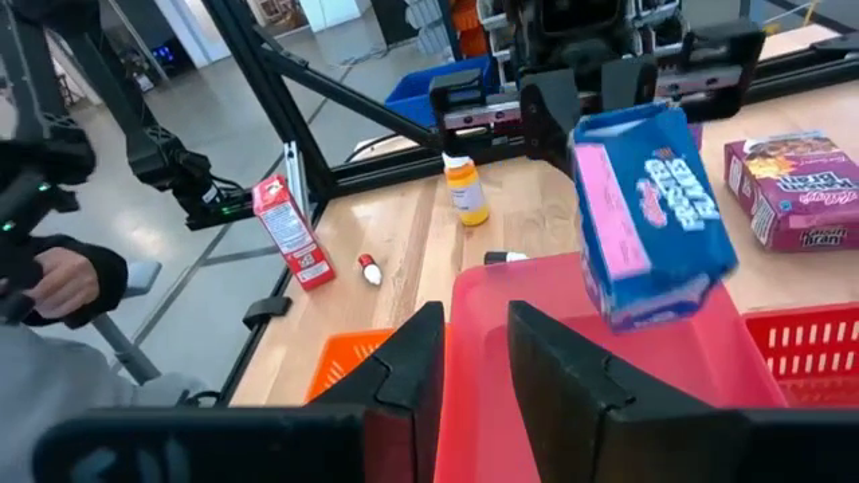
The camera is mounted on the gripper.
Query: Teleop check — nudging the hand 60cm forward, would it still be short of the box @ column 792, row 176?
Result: No
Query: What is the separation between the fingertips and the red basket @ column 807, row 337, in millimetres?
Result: About 269mm
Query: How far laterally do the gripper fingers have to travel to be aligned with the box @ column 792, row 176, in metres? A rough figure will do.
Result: 0.29m to the right
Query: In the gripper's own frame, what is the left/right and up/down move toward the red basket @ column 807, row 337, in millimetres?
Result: 218mm to the right / 90mm down
